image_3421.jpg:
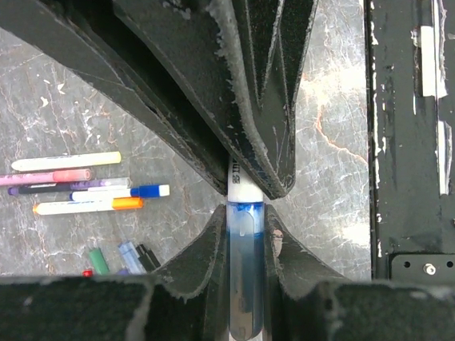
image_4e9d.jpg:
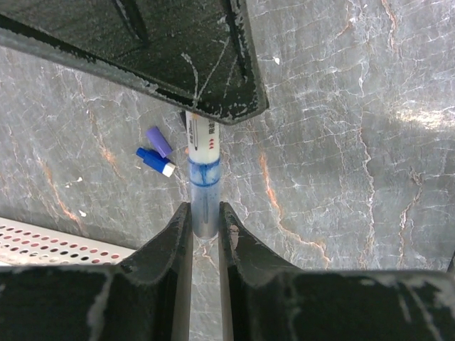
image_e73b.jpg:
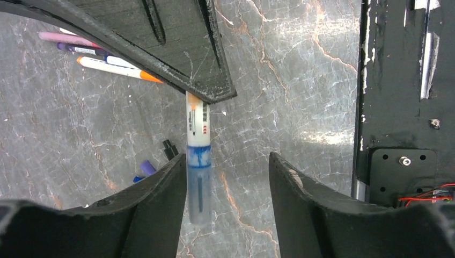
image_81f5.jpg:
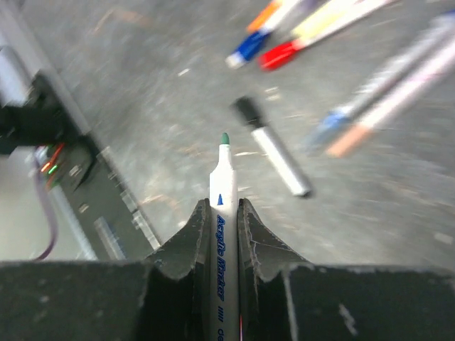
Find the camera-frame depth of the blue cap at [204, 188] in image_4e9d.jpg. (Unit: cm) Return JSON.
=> {"value_cm": 11.5}
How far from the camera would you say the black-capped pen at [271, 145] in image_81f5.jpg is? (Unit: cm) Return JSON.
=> {"value_cm": 26.1}
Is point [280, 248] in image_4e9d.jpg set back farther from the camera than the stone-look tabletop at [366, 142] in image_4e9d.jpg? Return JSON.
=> {"value": true}
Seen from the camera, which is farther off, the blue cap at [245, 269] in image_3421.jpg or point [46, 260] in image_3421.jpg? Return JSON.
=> {"value": "point [46, 260] in image_3421.jpg"}
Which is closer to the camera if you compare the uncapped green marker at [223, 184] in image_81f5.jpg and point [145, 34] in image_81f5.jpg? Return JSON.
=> {"value": "uncapped green marker at [223, 184] in image_81f5.jpg"}
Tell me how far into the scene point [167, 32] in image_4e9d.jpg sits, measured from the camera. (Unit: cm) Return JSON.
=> {"value_cm": 6.8}
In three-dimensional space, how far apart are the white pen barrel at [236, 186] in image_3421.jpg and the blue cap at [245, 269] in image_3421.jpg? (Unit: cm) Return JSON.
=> {"value_cm": 2.5}
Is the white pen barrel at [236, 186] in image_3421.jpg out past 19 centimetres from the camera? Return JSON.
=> {"value": false}
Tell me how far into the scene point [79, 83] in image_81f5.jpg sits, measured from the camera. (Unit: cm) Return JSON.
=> {"value_cm": 43.4}
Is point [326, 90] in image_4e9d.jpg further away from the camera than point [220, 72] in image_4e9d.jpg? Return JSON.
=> {"value": true}
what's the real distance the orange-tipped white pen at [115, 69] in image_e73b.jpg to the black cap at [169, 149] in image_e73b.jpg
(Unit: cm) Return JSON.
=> {"value_cm": 12.5}
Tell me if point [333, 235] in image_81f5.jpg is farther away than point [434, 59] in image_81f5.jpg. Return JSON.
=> {"value": true}
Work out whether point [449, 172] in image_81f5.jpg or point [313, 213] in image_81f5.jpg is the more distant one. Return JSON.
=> {"value": "point [313, 213] in image_81f5.jpg"}
